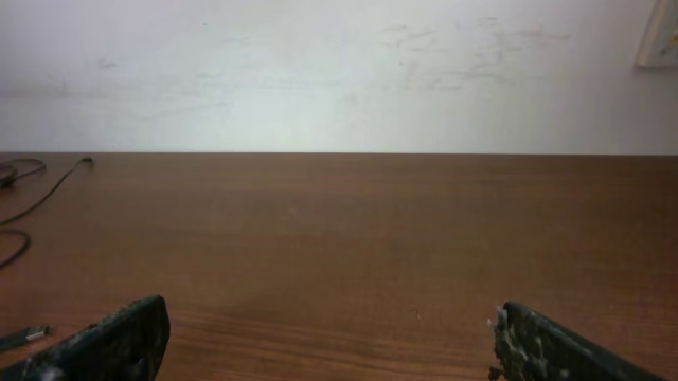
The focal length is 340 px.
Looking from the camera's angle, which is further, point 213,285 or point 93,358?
point 213,285

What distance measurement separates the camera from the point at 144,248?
41.9 centimetres

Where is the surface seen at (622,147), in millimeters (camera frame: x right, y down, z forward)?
(471, -69, 560)

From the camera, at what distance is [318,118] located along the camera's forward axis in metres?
0.62

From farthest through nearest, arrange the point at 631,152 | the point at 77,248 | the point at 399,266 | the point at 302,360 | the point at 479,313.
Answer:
the point at 631,152 > the point at 77,248 > the point at 399,266 > the point at 479,313 > the point at 302,360

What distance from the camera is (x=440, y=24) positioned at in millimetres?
517

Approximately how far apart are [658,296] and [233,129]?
2.073 ft

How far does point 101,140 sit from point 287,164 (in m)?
0.42

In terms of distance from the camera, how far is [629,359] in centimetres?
25.6

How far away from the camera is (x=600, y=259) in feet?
1.15

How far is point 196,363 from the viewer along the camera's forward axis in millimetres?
278

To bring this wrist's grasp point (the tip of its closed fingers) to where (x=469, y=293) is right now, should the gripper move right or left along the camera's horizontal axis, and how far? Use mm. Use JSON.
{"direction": "right", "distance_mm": 126}

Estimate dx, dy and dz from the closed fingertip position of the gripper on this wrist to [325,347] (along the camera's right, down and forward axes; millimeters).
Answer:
(-8, 96, 188)

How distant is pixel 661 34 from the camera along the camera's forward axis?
0.47 metres

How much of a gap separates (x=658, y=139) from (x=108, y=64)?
37.44 inches

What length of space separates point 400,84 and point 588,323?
1.366ft

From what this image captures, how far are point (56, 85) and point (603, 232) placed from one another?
0.93 meters

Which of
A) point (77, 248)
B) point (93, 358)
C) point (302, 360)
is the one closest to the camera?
point (93, 358)

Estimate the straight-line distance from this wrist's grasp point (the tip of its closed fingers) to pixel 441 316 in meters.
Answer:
0.24

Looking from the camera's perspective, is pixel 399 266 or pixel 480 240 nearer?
pixel 399 266

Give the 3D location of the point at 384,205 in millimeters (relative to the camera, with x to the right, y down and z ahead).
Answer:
(65, 22, 468)

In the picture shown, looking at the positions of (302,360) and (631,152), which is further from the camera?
(631,152)

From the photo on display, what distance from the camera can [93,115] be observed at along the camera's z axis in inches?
27.00

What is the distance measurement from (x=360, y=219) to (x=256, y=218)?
0.457 feet

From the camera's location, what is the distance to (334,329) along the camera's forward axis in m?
0.30

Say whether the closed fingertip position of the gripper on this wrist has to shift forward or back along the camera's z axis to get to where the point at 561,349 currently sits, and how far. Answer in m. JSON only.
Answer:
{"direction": "back", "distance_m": 0.026}

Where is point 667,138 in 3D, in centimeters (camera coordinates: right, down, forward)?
(52.9, -8.2, 54.3)
